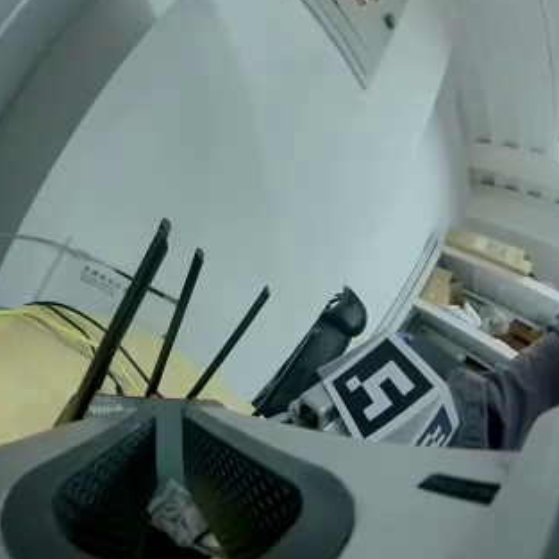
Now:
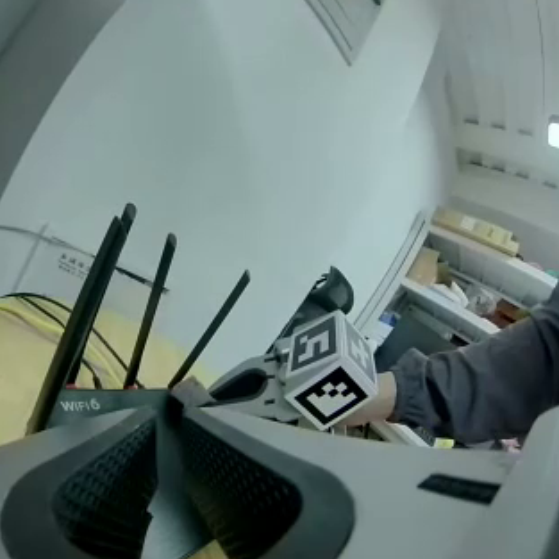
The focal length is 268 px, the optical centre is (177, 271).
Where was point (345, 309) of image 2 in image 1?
[358, 330]
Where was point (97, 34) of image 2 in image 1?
[126, 57]
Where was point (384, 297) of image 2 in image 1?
[397, 318]
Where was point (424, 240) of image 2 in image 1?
[437, 260]
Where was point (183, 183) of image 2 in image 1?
[203, 201]
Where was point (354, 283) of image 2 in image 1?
[367, 303]
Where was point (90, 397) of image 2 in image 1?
[114, 403]
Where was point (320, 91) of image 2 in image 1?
[336, 115]
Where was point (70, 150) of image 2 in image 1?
[98, 167]
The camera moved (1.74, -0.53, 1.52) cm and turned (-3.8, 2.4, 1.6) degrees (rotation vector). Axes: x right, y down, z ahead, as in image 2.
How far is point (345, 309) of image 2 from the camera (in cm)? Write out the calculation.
Match in image 1: (358, 330)
Lens distortion: too large to triangulate
Depth by eye ≈ 116.2 cm
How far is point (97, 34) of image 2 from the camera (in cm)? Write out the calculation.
Match in image 1: (126, 57)
Lens distortion: too large to triangulate
Depth by eye ≈ 36.9 cm
